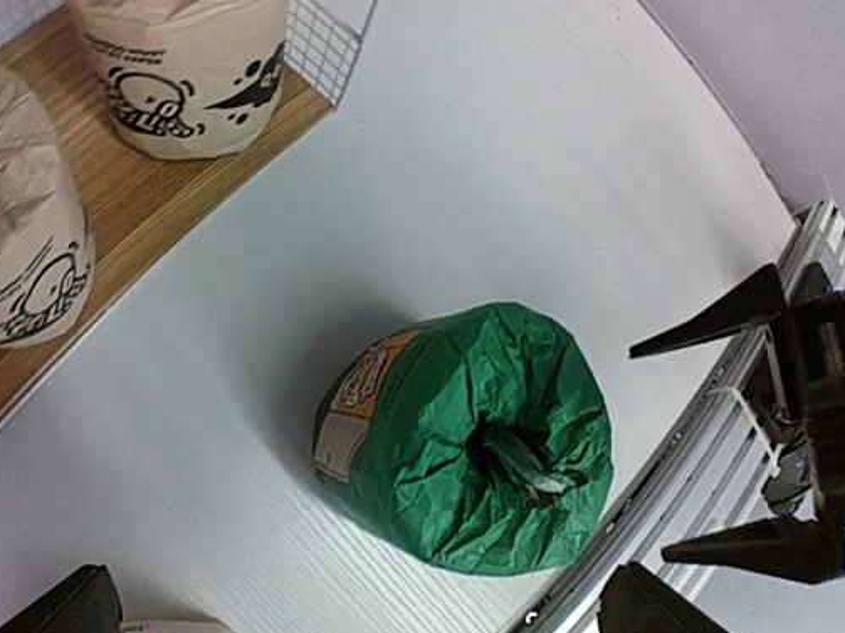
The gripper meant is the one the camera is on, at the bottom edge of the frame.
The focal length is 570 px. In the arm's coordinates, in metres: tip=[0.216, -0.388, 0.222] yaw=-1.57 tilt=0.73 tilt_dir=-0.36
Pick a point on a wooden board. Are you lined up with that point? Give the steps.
Wooden board: at (145, 200)
Where the gripper would land if it went straight down: (240, 498)
Error right in the image ≈ -0.063 m
Error up in the image ≈ 0.161 m
Image right, in the arm's axes = (cos(yaw), sin(yaw)) = (cos(-1.57), sin(-1.57)) = (0.001, -1.000)
Image up, in the arm's axes = (-sin(yaw), cos(yaw)) = (1.000, 0.001)
Move = error right * image right + error up * image up = -0.063 * (0.001, -1.000) + 0.161 * (1.000, 0.001) = (0.161, 0.063) m
New position = tip + move = (0.216, -0.388) + (0.161, 0.063) = (0.377, -0.325) m
Length of the move = sqrt(0.161^2 + 0.063^2) = 0.173 m
Lined up (within 0.02 m)? 0.173 >= 0.02, so no
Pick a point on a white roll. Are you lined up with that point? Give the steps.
White roll: at (178, 2)
Where the gripper would land if it went straight down: (240, 498)
Error right in the image ≈ -0.051 m
Error up in the image ≈ 0.195 m
Image right, in the arm's axes = (cos(yaw), sin(yaw)) = (cos(-1.57), sin(-1.57)) = (0.001, -1.000)
Image up, in the arm's axes = (-sin(yaw), cos(yaw)) = (1.000, 0.001)
Move = error right * image right + error up * image up = -0.051 * (0.001, -1.000) + 0.195 * (1.000, 0.001) = (0.195, 0.051) m
New position = tip + move = (0.216, -0.388) + (0.195, 0.051) = (0.411, -0.337) m
Length of the move = sqrt(0.195^2 + 0.051^2) = 0.202 m
Lined up (within 0.02 m)? 0.202 >= 0.02, so no
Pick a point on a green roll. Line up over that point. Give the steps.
Green roll: at (462, 435)
Where the gripper would land if it went straight down: (240, 498)
Error right in the image ≈ 0.073 m
Error up in the image ≈ 0.033 m
Image right, in the arm's axes = (cos(yaw), sin(yaw)) = (cos(-1.57), sin(-1.57)) = (0.001, -1.000)
Image up, in the arm's axes = (-sin(yaw), cos(yaw)) = (1.000, 0.001)
Move = error right * image right + error up * image up = 0.073 * (0.001, -1.000) + 0.033 * (1.000, 0.001) = (0.033, -0.073) m
New position = tip + move = (0.216, -0.388) + (0.033, -0.073) = (0.249, -0.461) m
Length of the move = sqrt(0.033^2 + (-0.073)^2) = 0.080 m
Lined up before the move (within 0.02 m)? 0.080 >= 0.02, so no
